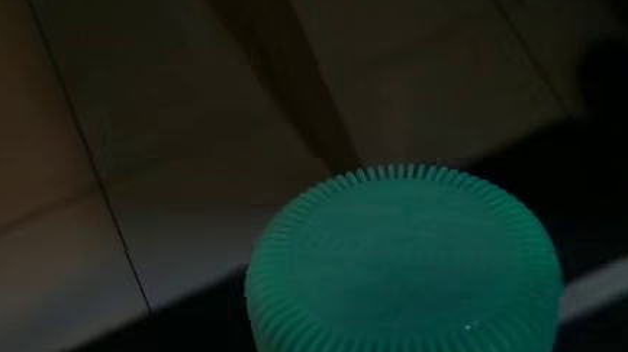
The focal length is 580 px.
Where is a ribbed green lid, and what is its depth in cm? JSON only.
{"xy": [406, 284], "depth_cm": 6.5}
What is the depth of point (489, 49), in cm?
71.1
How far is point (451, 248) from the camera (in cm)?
6.8
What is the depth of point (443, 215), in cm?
7.1
